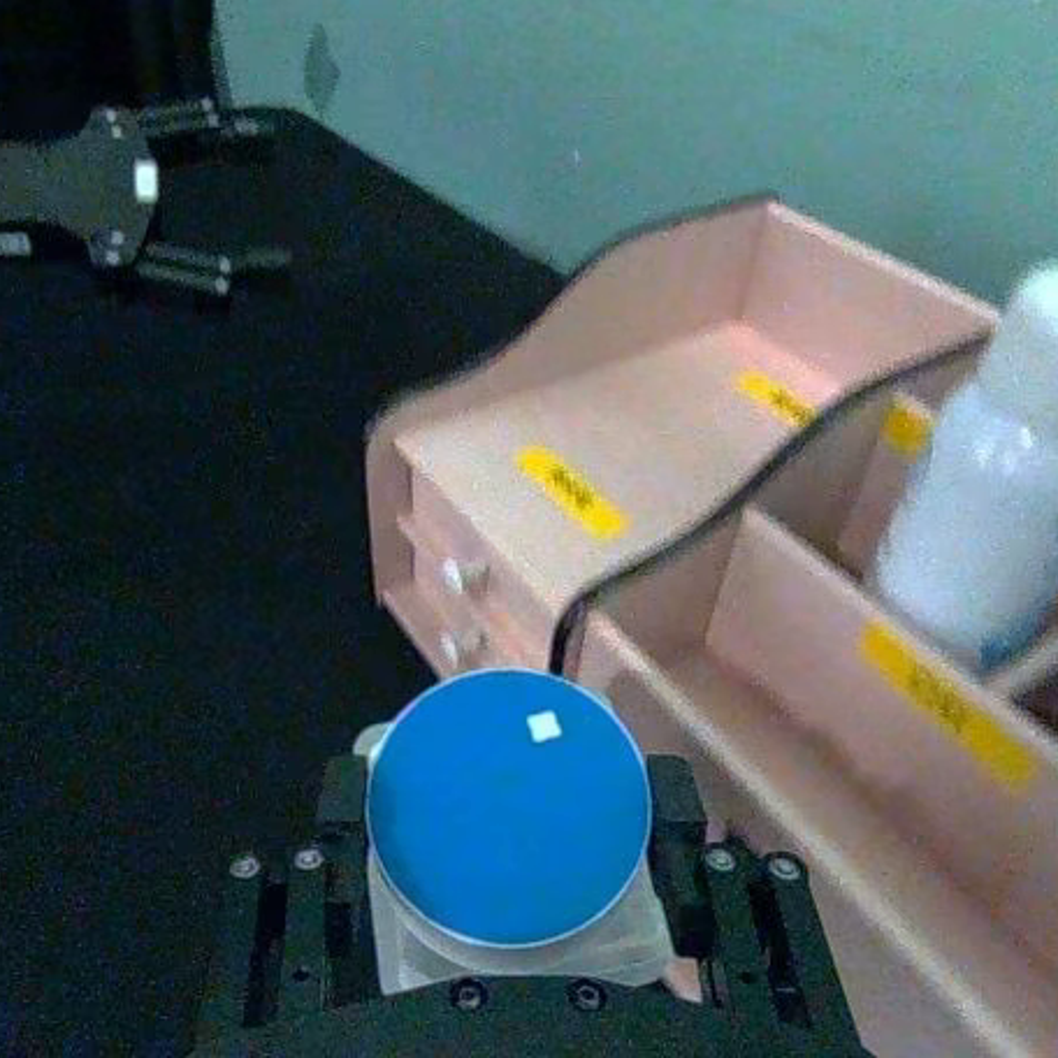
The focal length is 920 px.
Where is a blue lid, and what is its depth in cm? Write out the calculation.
Pixel: (509, 796)
Edges: (367, 808), (648, 808)
Apparent size = 648 − 367 = 281 px
Real size ≈ 4.6 cm
Depth = focal length × real size ÷ apparent size = 920 × 4.6 ÷ 281 = 15.1 cm
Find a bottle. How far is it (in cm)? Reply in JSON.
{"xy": [1019, 479], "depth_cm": 20.7}
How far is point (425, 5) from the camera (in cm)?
63.5
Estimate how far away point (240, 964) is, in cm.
11.9
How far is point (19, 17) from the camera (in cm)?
82.6
